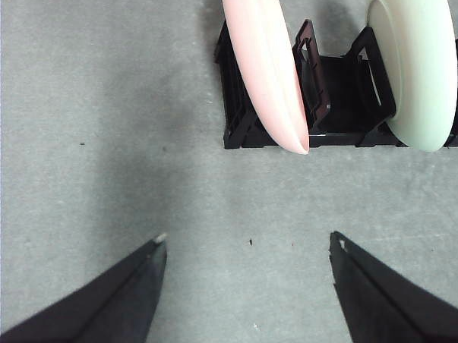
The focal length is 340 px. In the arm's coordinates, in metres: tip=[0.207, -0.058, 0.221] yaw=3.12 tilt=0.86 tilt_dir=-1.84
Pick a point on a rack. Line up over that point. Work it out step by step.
Rack: at (341, 123)
Going straight down, the gripper lands at: (187, 297)
Error right in the image ≈ 0.157 m
Error up in the image ≈ 0.185 m
Image right, in the arm's axes = (cos(yaw), sin(yaw)) = (cos(3.12), sin(3.12)) = (-1.000, 0.022)
Image up, in the arm's axes = (-sin(yaw), cos(yaw)) = (-0.022, -1.000)
Move = error right × image right + error up × image up = 0.157 × (-1.000, 0.022) + 0.185 × (-0.022, -1.000) = (-0.161, -0.182) m
Goal = tip + move = (0.207, -0.058) + (-0.161, -0.182) = (0.046, -0.240) m
Distance to move = √((-0.161)² + (-0.182)²) = 0.243 m
Already lined up (within 0.02 m)? 0.243 ≥ 0.02, so no
